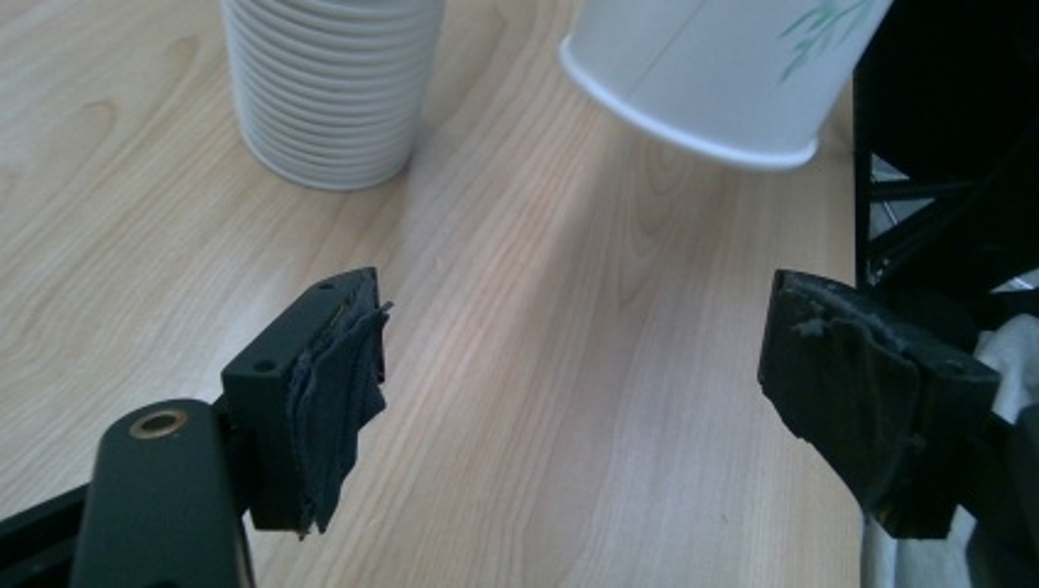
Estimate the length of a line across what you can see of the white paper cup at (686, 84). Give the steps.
True size ≈ 5.9 cm
Edges: (579, 84), (841, 84)
Apparent size = 841 − 579 = 262 px
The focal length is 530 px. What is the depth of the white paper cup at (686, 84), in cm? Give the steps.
Distance = focal length × true size ÷ apparent size = 530 × 5.9 ÷ 262 = 11.9 cm
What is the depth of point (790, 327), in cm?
9.2
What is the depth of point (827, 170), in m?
0.343
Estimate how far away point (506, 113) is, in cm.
27.2
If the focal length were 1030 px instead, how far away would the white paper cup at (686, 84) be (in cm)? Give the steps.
Distance = focal length × true size ÷ apparent size = 1030 × 5.9 ÷ 262 = 23.2 cm
